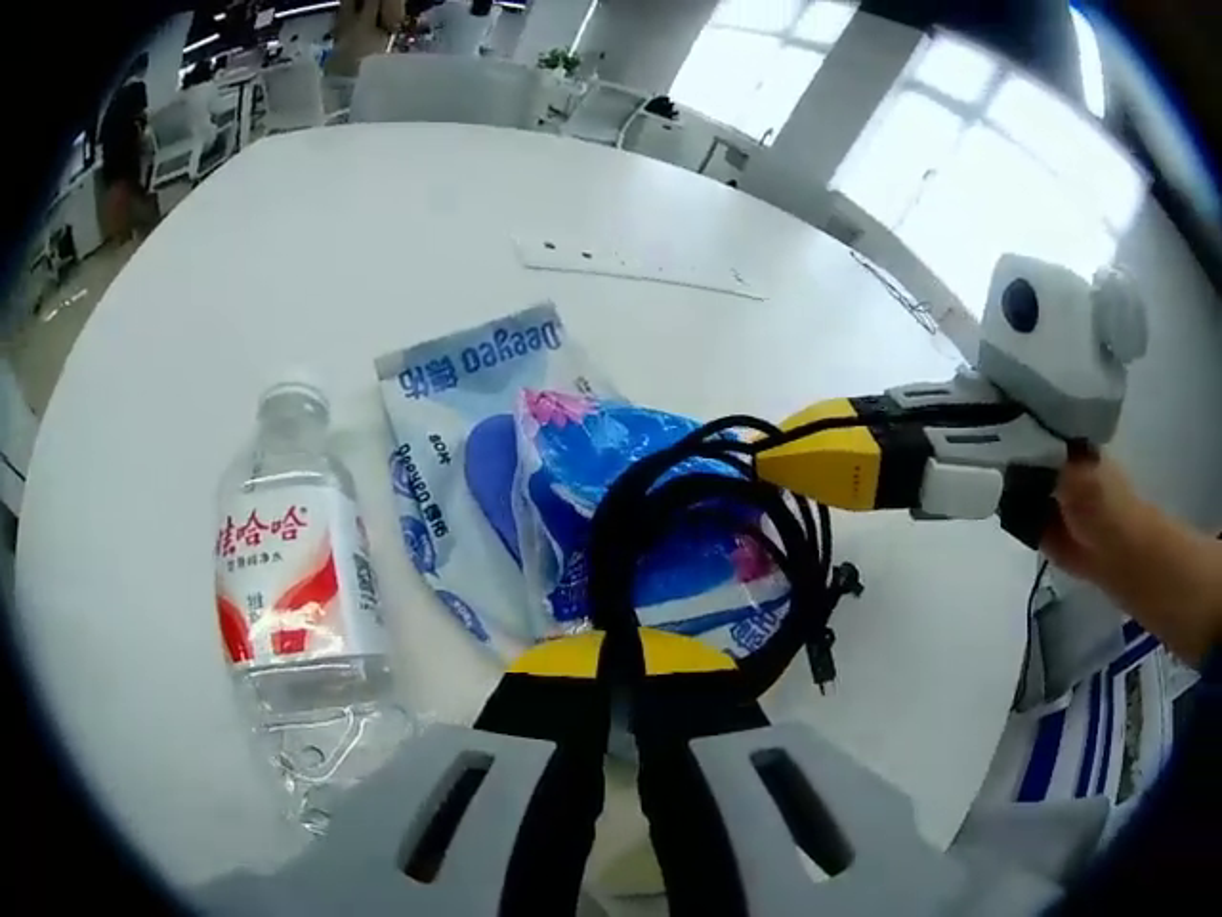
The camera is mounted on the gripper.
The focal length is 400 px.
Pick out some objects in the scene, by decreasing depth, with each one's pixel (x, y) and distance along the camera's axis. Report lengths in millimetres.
- white chair: [652, 136]; 2404 mm
- white power strip: [550, 255]; 306 mm

